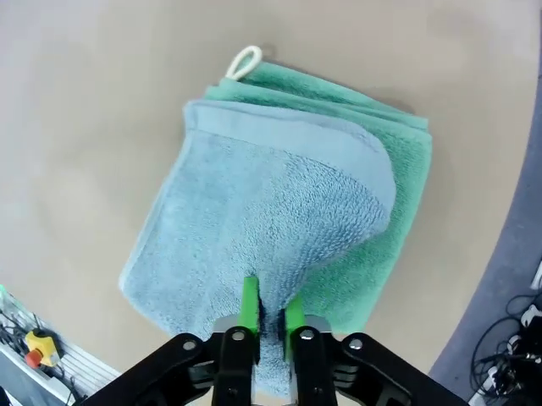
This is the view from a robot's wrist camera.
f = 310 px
Query: How far is the surface at 274,263 from me, looking through this camera? In metres, please.
Result: approx. 0.140 m
Query: If you measured from the camera, would the surface at 216,46 or the pale blue-grey towel at pixel 271,220 be closer?
Result: the pale blue-grey towel at pixel 271,220
Query: How distant is the pale blue-grey towel at pixel 271,220 from the surface at 25,328? In metres, please.
Result: approx. 0.875 m
Query: Pick the farther one: the surface at 498,300 or the surface at 293,308.
Result: the surface at 498,300
Query: is the surface at 25,328 nearer to camera compared to the surface at 496,209
Yes or no?
Result: no
Query: is the camera less than 0.77 m away from the surface at 510,327
Yes or no?
Result: no
